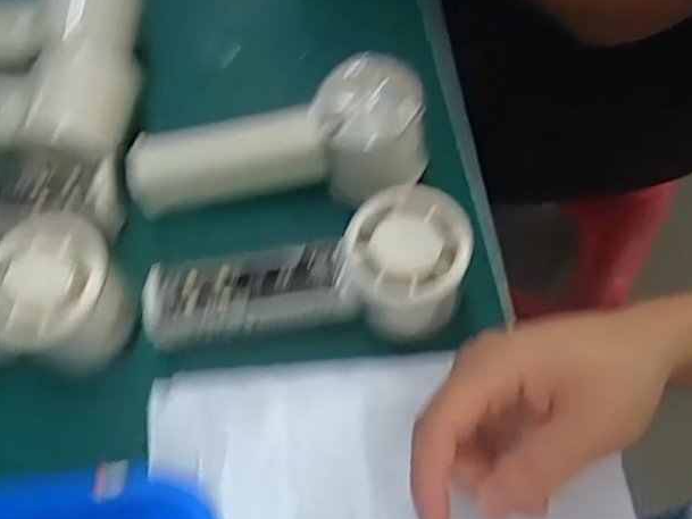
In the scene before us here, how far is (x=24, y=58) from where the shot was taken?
1.346 feet

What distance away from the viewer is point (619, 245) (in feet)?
3.161

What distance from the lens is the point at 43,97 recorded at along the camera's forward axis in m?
0.390

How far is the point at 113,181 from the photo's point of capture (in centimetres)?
39.2

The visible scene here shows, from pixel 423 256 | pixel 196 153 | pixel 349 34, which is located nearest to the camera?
pixel 423 256

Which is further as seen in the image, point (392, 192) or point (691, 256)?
point (691, 256)

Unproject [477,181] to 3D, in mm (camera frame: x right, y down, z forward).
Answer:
(74, -44, 426)

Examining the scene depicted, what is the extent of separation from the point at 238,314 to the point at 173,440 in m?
0.069

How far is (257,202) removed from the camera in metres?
0.405

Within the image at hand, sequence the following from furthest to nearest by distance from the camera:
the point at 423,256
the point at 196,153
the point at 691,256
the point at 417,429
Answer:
the point at 691,256, the point at 196,153, the point at 423,256, the point at 417,429

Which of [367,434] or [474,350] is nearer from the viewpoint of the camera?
[474,350]

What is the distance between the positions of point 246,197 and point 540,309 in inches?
26.60

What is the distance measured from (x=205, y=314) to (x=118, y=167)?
97 mm

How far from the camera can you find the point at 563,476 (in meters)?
0.287

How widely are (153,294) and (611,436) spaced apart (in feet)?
0.696

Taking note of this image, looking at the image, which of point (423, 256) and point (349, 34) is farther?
point (349, 34)

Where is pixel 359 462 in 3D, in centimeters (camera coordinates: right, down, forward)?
(0.6, 9.8, 35.7)

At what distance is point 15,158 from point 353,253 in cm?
18.9

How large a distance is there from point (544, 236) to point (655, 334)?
616mm

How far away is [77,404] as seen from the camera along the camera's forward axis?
0.377m

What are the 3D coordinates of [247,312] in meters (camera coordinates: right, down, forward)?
(-0.048, 0.026, 0.357)

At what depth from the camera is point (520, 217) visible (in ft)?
2.977

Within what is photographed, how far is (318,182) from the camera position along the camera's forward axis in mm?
398
